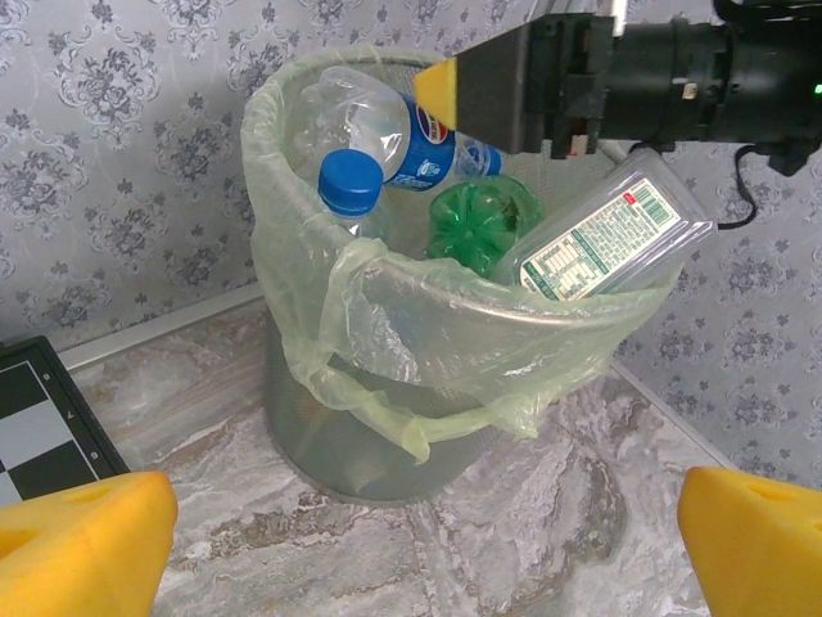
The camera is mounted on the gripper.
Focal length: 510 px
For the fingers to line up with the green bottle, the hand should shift 3 cm to the right.
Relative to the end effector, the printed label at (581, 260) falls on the right.
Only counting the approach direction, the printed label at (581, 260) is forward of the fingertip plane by 16 cm.
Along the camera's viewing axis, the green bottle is 29 cm out.
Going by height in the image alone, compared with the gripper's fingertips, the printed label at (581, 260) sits higher.
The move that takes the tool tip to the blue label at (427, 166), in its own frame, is 0 cm to the right, 2 cm up and 25 cm forward.
